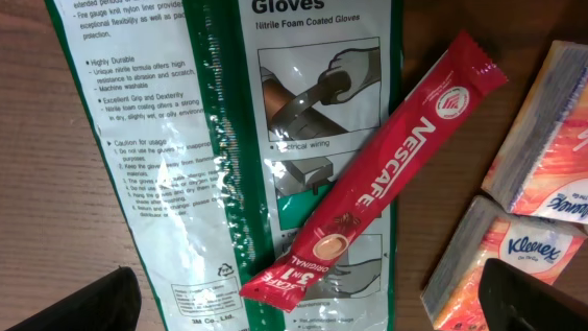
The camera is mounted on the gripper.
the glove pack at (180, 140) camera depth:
14.4cm
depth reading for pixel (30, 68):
14.7cm
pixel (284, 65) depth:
13.4cm
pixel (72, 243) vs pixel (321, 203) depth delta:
2.7cm
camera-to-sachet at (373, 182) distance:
14.9cm
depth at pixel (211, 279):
17.5cm
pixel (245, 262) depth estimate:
17.1cm
